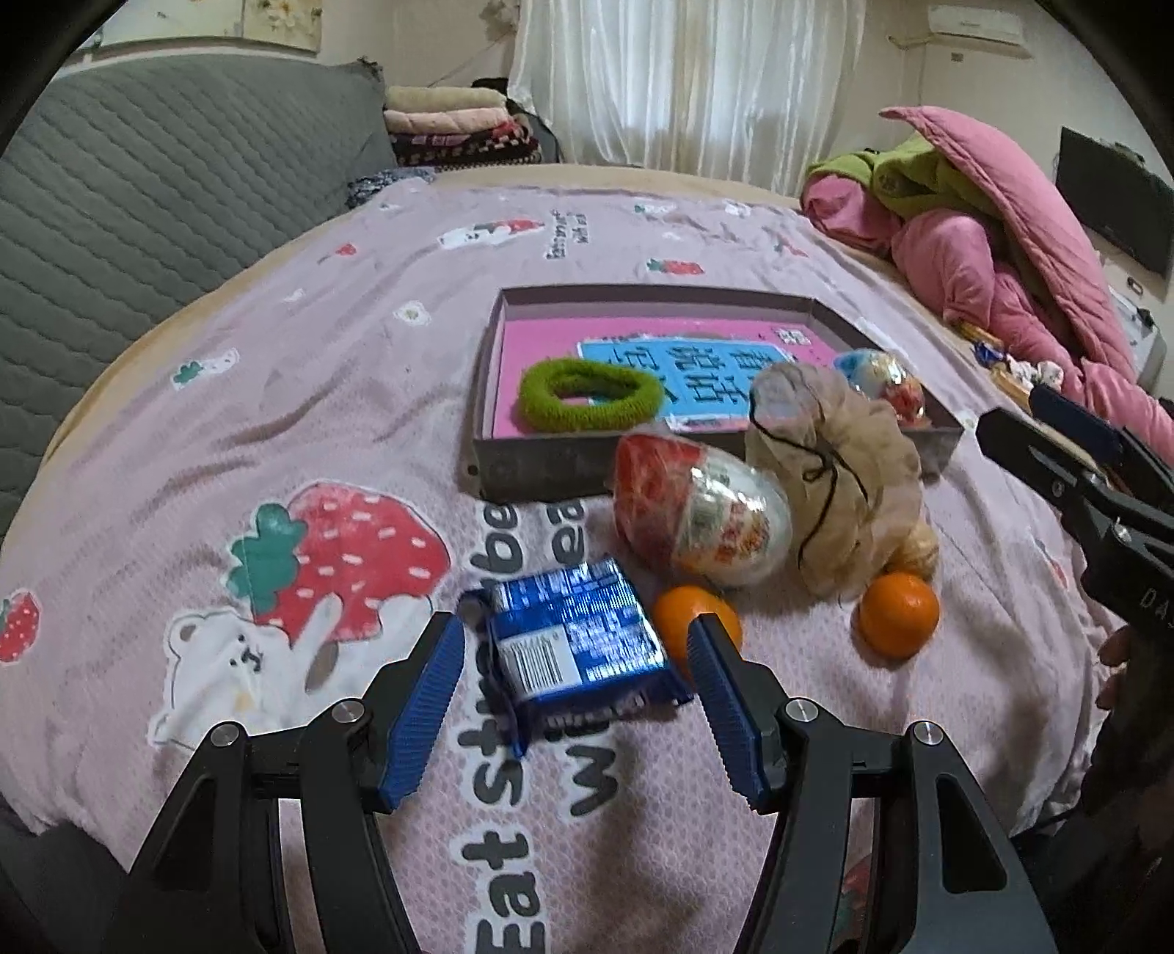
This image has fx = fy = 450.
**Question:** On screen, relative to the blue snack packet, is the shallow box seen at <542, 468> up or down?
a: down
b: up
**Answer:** b

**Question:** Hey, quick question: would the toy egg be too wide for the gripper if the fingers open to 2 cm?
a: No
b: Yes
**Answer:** b

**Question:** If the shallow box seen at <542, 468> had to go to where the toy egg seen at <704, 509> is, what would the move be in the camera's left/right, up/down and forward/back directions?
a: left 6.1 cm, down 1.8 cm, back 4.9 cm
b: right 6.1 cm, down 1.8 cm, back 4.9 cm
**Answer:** b

